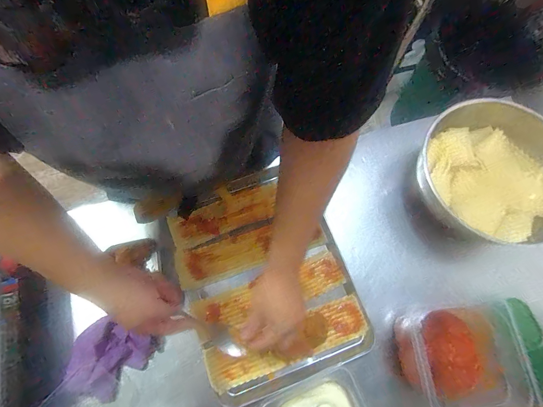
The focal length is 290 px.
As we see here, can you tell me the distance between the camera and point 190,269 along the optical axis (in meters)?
0.589

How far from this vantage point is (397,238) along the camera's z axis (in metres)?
0.637

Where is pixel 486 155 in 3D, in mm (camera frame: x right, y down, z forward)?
(465, -103, 641)

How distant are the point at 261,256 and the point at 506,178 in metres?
0.540

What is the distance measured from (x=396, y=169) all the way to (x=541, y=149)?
283 millimetres

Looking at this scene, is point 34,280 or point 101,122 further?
point 34,280

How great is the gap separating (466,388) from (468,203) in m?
0.337

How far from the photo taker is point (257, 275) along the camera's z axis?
58.9cm

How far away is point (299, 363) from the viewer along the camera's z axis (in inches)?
21.29

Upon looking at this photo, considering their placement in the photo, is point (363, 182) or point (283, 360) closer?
point (283, 360)

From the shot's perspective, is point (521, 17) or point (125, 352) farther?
point (521, 17)

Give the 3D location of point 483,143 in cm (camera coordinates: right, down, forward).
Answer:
(46.4, -13.1, 64.9)

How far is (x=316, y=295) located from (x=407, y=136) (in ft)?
1.276

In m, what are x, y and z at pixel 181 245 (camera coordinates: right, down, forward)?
(-0.185, 0.086, 0.597)

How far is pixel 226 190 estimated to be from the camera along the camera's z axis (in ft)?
1.938

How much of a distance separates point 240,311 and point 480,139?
0.637 metres

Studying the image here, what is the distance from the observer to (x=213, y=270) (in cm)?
59.6

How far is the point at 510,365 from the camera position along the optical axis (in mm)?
445

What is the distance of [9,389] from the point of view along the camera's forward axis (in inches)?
19.62

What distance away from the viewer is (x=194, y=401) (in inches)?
20.59

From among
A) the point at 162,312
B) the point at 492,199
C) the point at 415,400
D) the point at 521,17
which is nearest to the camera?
the point at 162,312

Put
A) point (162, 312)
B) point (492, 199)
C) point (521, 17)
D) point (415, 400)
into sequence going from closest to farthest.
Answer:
point (162, 312) < point (415, 400) < point (492, 199) < point (521, 17)

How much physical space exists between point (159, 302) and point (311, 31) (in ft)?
1.302
